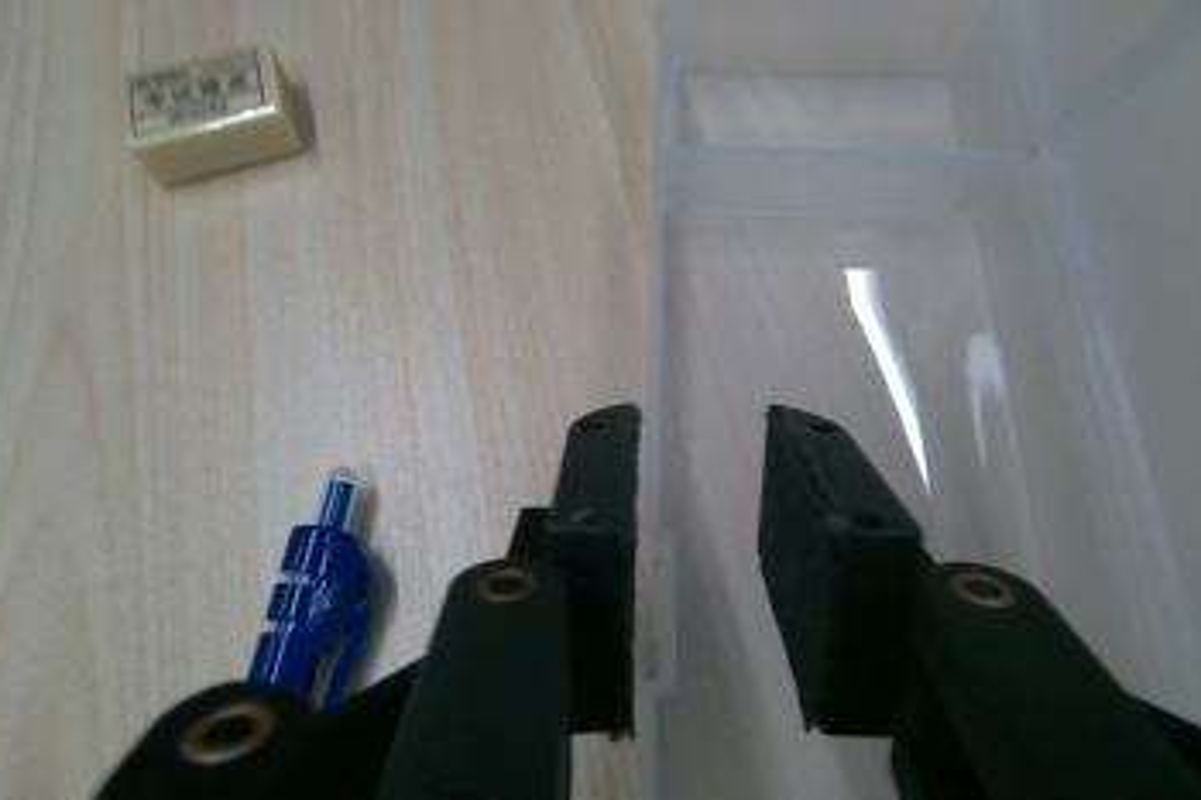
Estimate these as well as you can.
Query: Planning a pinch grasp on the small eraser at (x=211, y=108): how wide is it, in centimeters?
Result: 2.3 centimeters.
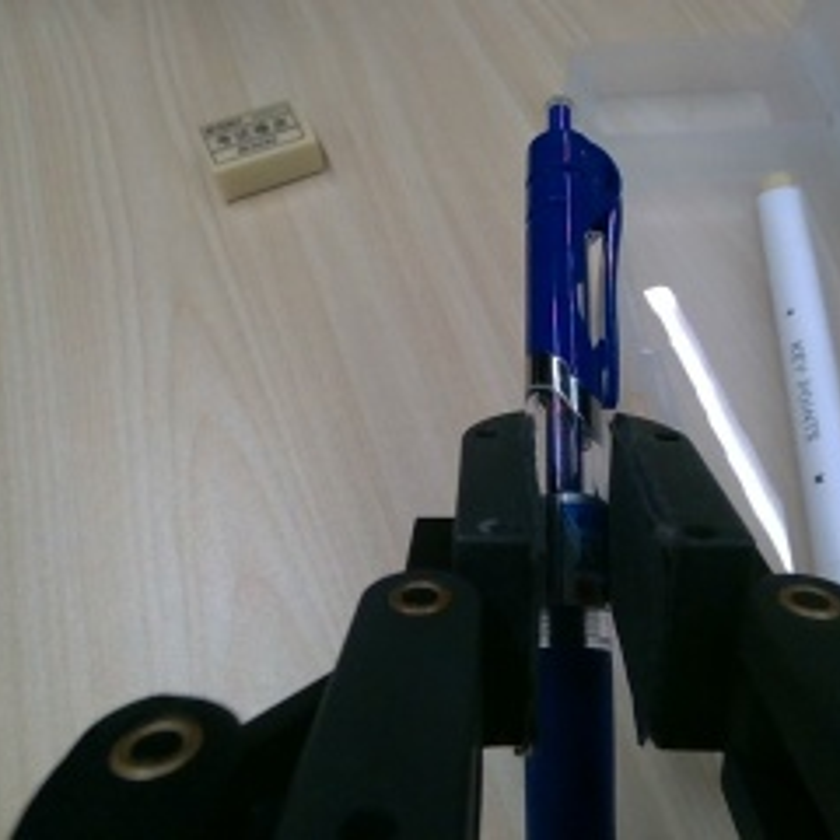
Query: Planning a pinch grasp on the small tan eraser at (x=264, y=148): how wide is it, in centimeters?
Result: 3.0 centimeters.
